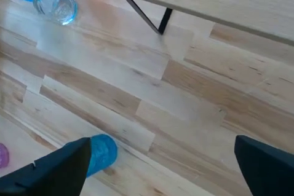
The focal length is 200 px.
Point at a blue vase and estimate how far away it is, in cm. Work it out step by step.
Location: (100, 153)
Opposite edges: (102, 170), (105, 134)
Apparent size = sqrt((105 - 102)^2 + (170 - 134)^2) = 36 px
Real size ≈ 6.5 cm
Depth = focal length * real size / apparent size = 200 * 6.5 / 36 = 36.1 cm
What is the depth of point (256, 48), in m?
0.286
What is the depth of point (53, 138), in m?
0.431
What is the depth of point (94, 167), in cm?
31.8
